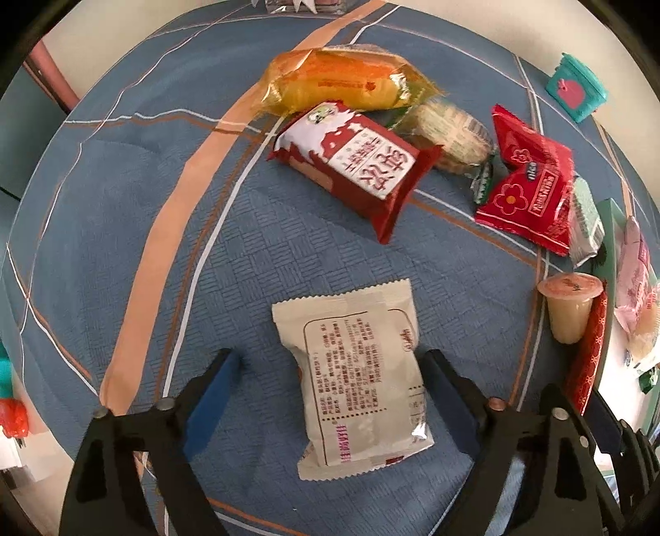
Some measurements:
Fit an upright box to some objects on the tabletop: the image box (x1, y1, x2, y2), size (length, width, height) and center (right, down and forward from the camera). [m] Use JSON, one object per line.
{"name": "beige snack packet", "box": [272, 280, 434, 480], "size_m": [0.081, 0.063, 0.024], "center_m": [0.013, 0.048, 0.097]}
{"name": "red snack packet", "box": [269, 101, 441, 244], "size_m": [0.073, 0.058, 0.023], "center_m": [0.011, -0.055, 0.122]}

